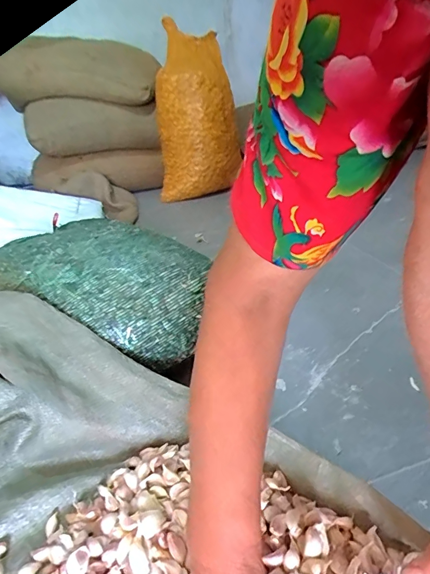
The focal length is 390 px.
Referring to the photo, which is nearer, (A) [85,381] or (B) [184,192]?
(A) [85,381]

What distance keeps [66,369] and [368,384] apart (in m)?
0.460

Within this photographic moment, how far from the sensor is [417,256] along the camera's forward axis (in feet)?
0.742

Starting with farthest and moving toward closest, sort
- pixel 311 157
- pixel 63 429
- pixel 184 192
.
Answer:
pixel 184 192
pixel 63 429
pixel 311 157

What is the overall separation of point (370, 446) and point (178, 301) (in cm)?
33.7

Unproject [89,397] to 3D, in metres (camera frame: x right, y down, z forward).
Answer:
(-0.173, 0.153, 0.543)

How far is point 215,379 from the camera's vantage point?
0.329 m

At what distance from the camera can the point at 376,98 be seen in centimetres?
20.8

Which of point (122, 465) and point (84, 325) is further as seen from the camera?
point (84, 325)

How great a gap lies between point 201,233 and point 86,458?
2.445 feet

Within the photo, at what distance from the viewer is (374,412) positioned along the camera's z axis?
0.575 meters

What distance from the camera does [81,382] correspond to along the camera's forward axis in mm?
553

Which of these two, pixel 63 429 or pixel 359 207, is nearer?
pixel 359 207

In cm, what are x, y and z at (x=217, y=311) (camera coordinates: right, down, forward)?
(0.2, 2.2, 35.2)

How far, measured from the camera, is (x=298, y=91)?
0.223 m

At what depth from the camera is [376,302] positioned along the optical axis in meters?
0.798

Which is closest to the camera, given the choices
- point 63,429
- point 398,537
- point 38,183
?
point 398,537

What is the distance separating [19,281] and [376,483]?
1.981 feet

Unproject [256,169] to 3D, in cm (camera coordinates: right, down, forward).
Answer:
(3.0, -8.6, 28.5)

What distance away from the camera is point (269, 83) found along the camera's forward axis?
0.240 metres

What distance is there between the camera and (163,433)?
540 mm

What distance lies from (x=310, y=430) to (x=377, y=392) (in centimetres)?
13.3

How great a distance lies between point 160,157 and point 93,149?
0.864ft
